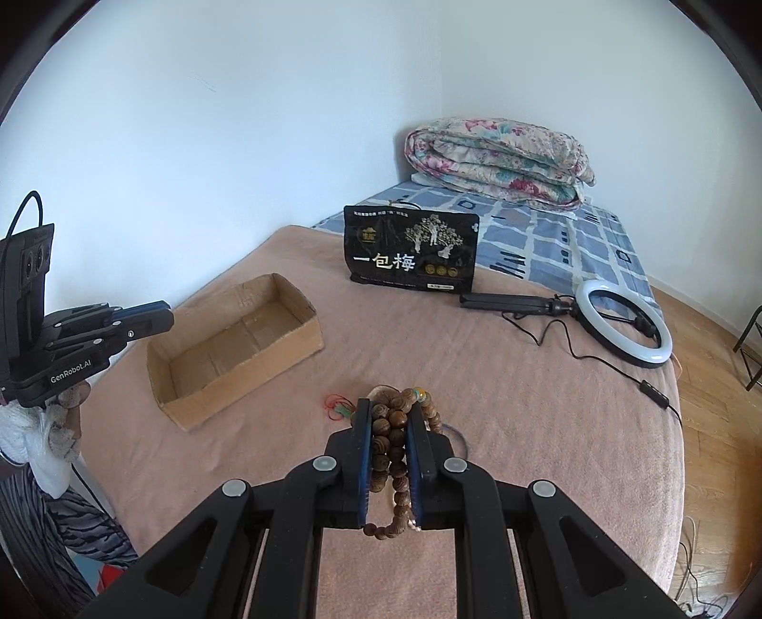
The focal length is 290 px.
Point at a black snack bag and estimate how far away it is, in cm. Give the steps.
Position in the image: (393, 245)
Opposite edges: (343, 239), (475, 255)
Apparent size = √((475 − 343)² + (255 − 239)²) = 133 px
Real size ≈ 23.3 cm
Distance = focal length × real size / apparent size = 290 × 23.3 / 133 = 50.8 cm
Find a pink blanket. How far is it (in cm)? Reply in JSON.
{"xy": [536, 413], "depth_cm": 33.2}
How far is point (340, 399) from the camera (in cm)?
36.4
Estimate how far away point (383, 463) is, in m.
0.106
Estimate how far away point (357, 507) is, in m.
0.064
